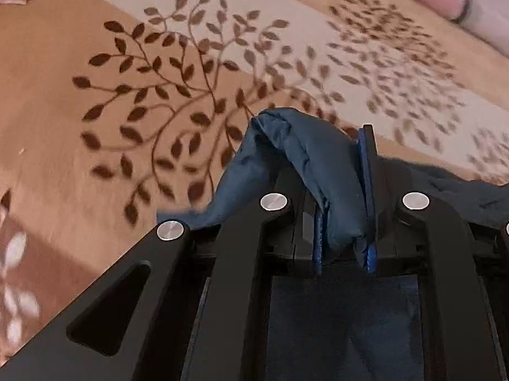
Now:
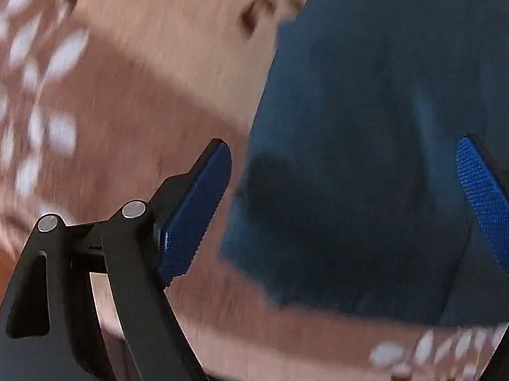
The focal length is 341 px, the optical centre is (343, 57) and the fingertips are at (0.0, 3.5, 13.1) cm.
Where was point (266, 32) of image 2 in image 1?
[146, 219]
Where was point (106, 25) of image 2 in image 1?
[35, 225]
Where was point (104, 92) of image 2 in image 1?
[46, 275]
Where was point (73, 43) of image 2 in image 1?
[17, 239]
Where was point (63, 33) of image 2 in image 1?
[8, 232]
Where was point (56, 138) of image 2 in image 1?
[25, 306]
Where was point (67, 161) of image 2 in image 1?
[36, 321]
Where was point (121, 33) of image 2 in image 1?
[46, 232]
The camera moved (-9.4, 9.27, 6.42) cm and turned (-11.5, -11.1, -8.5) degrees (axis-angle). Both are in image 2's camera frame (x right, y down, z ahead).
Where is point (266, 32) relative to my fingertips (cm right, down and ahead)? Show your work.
Same point in image 1: (146, 219)
Lens distortion: too large to triangulate
Estimated depth ~ 25.4 cm
Right of the camera = (x - centre x) * depth / focal length = (266 - 343) * 25.4 / 341 = -5.7 cm
Down from the camera = (y - centre y) * depth / focal length = (32 - 57) * 25.4 / 341 = -1.9 cm
From the fingertips = (right, down, depth) - fingertips = (-5.7, -1.9, 25.4) - (0.0, 3.5, 13.1) = (-5.7, -5.4, 12.3) cm
Would the fingertips close on that exact spot? no
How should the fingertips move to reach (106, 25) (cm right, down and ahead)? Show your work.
Same point in image 1: (35, 225)
Lens distortion: too large to triangulate
Estimated depth ~ 19.5 cm
Right of the camera ~ -16.5 cm
Down from the camera ~ -2.3 cm
From the fingertips = (right, down, depth) - fingertips = (-16.5, -2.3, 19.5) - (0.0, 3.5, 13.1) = (-16.5, -5.8, 6.4) cm
Would the fingertips close on that exact spot? no
